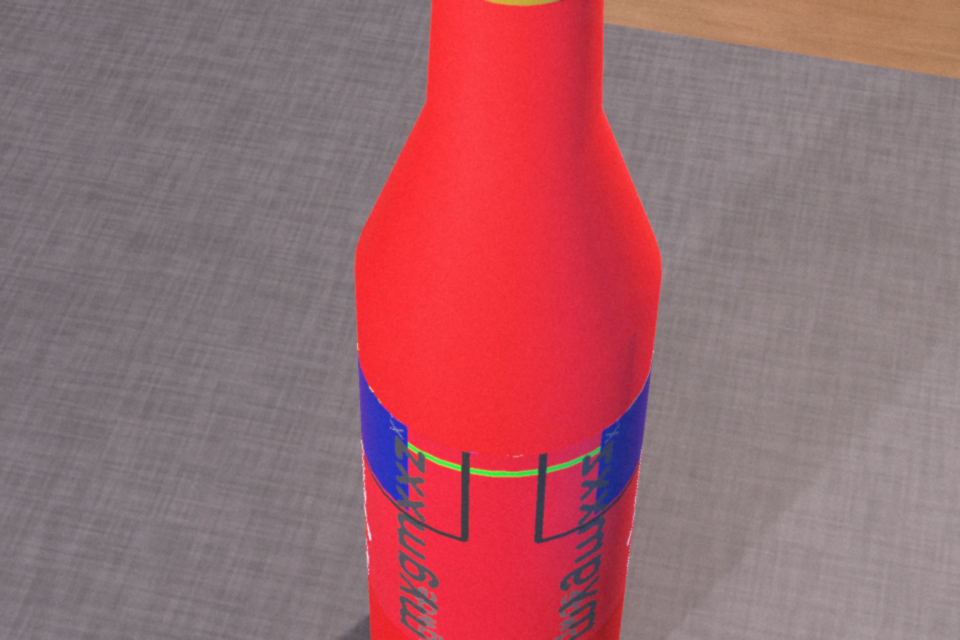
1. Is pixel [431, 333] less than 200 mm out from the lens? Write 1 for yes and 0 for no.
0
2. Is it the case that pixel [892, 293] lies farther from the camera than pixel [550, 634]? Write 1 for yes and 0 for no.
1
3. Report the depth value at pixel [628, 469].
It's roughly 424 mm from the lens.
4. What depth would a depth sensor at the camera report for pixel [475, 496]?
It's 408 mm away.
5. Give the 3D distance separating pixel [550, 634] and pixel [475, 496].
roughly 54 mm
6. At what distance from the camera does pixel [369, 391] appear?
410 mm, roughly.
